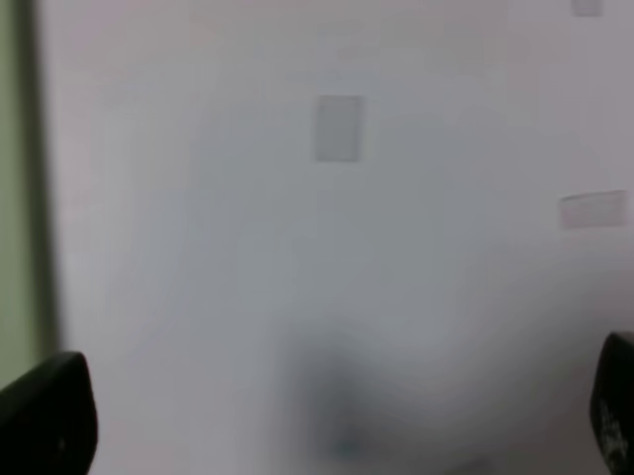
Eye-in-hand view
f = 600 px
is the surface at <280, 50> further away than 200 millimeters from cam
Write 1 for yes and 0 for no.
1
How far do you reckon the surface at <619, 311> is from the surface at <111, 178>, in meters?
0.224 meters.
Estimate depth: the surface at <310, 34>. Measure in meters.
0.253 meters.
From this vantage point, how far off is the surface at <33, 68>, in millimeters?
248 millimeters.
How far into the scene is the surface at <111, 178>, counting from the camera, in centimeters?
24.9 centimeters.
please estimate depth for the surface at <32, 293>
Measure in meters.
0.243 meters.
